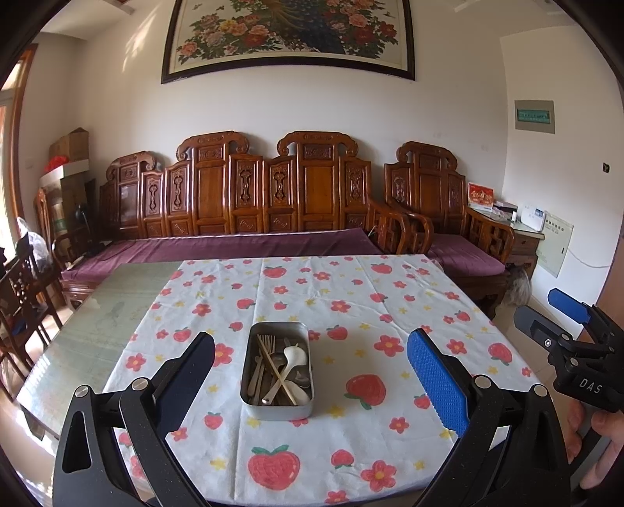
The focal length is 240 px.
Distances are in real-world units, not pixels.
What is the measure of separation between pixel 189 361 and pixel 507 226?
1.654 meters

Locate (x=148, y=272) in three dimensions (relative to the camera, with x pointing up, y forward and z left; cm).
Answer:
(-2.8, 79.0, 64.3)

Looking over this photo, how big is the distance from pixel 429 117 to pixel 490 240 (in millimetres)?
986

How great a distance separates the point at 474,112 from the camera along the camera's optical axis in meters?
1.339

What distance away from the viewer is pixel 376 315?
0.620m

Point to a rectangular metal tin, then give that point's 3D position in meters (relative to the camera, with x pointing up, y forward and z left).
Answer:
(277, 407), at (-0.221, 0.324, 0.052)

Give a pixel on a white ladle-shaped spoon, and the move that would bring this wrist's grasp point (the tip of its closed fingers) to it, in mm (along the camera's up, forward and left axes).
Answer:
[294,356], offset (-145, 318, 34)

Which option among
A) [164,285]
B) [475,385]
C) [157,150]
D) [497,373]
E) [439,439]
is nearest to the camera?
[475,385]

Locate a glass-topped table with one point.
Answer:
[101,324]

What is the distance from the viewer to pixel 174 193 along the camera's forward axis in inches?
55.41

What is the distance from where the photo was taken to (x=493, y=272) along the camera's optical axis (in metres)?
1.083

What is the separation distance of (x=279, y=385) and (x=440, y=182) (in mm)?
1718

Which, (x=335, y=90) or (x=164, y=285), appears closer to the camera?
(x=164, y=285)

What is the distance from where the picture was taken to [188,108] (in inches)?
48.57

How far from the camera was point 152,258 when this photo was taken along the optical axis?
3.730ft

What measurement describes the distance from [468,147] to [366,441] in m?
2.079

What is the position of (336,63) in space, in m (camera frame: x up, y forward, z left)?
(1.349, 1.174, -0.165)

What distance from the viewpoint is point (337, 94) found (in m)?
1.298

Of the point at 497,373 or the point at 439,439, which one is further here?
the point at 497,373

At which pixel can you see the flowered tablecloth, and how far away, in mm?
[351, 312], 629 mm

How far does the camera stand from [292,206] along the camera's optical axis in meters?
1.494
